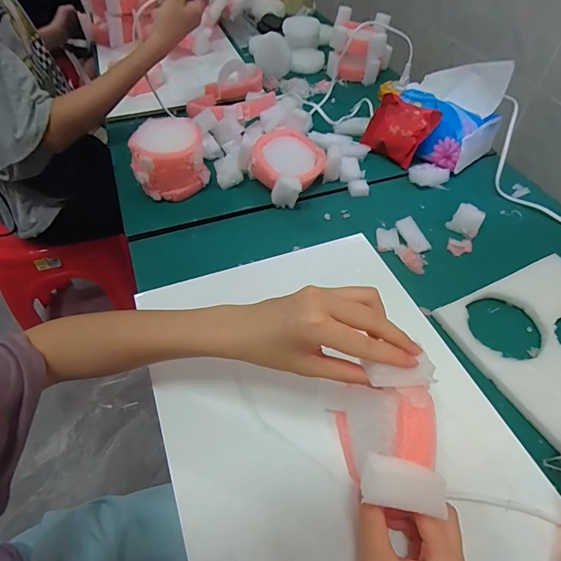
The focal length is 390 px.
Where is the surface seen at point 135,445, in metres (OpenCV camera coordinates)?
(-0.410, 0.467, 1.048)

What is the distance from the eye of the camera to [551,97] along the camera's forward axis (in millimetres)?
697

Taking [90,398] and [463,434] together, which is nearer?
[463,434]

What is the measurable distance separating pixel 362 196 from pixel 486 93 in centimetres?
24.0

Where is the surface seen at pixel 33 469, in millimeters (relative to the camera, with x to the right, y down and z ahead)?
(-667, 511, 981)

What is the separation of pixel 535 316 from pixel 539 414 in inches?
4.66

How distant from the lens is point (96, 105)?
0.588 meters

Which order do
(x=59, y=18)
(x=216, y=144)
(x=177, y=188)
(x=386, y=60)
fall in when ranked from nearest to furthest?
(x=177, y=188)
(x=216, y=144)
(x=386, y=60)
(x=59, y=18)

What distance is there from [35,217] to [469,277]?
79.0 centimetres

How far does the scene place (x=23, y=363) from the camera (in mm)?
299

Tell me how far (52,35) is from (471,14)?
3.180 ft

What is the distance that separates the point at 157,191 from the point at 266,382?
1.088 ft

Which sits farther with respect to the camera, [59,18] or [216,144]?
[59,18]

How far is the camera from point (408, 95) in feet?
2.072

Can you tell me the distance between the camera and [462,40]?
0.843 m

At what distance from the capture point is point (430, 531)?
0.252 metres

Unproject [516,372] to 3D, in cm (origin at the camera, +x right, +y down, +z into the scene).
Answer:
(22.8, 9.1, 38.6)

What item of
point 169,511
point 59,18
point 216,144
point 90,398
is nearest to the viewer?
point 169,511

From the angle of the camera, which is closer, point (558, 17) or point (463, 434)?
point (463, 434)

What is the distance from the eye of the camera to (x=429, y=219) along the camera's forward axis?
1.815 ft

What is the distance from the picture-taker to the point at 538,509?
0.313m

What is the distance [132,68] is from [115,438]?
0.928 meters

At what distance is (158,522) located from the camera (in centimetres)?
41.7
